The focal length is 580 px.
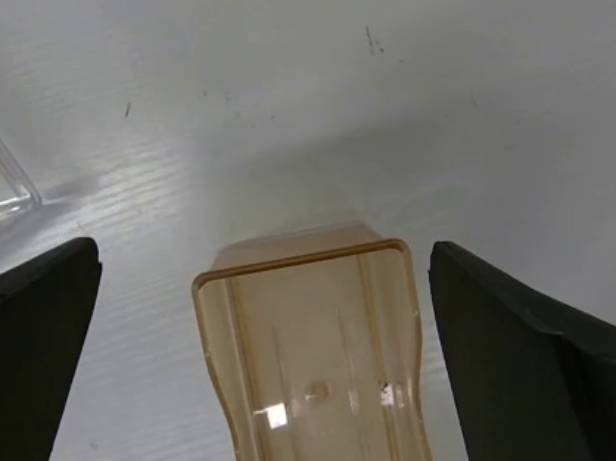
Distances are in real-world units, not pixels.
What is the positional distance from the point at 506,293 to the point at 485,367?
0.050 feet

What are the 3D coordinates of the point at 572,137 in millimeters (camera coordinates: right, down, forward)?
(125, -44, 275)

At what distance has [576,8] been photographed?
0.873 feet

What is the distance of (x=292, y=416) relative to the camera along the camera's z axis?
0.929ft

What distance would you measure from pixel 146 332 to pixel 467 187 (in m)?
0.166

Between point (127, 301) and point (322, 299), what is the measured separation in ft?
0.300

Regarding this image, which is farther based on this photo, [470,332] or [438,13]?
[438,13]

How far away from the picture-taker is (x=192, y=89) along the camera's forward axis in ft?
0.850

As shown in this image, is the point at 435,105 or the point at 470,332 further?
the point at 435,105

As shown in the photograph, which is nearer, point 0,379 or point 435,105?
point 0,379

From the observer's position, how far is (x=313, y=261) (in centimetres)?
27.1

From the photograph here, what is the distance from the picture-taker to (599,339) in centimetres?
8.7

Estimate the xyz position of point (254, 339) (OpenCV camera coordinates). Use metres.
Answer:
(-0.026, 0.051, 0.277)

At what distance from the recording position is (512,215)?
10.98 inches

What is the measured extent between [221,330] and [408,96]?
0.141m

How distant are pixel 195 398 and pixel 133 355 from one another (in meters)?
0.036

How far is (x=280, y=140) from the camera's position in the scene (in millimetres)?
266

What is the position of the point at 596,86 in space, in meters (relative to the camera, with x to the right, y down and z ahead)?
(0.136, -0.068, 0.273)

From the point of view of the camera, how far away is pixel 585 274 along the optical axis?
11.27 inches

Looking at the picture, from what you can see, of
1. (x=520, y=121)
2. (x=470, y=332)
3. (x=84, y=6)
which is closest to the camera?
(x=470, y=332)

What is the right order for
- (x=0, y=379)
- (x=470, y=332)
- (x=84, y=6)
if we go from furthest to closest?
1. (x=84, y=6)
2. (x=470, y=332)
3. (x=0, y=379)

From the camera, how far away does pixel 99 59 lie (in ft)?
0.833

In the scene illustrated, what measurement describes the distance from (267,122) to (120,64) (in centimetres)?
7.2
